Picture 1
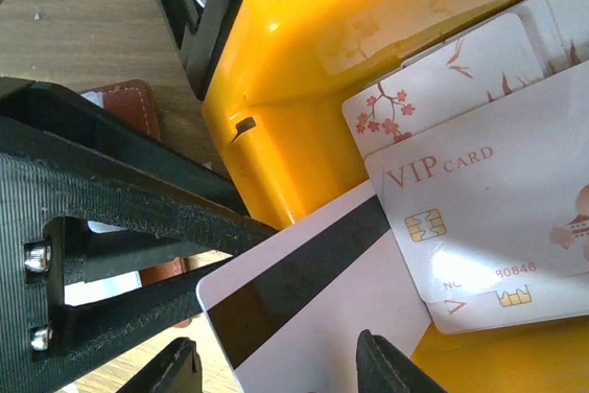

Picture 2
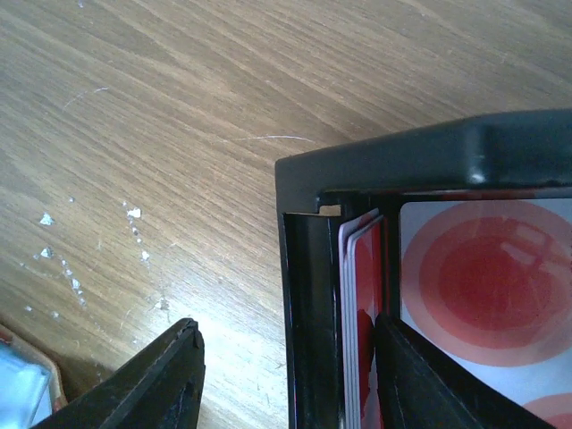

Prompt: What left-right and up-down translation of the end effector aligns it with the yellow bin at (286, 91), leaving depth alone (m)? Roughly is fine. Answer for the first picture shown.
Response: Right 0.00 m and up 0.06 m

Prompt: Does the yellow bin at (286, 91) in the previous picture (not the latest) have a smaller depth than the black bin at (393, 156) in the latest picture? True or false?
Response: False

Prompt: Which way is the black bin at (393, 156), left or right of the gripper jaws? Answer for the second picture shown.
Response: Right

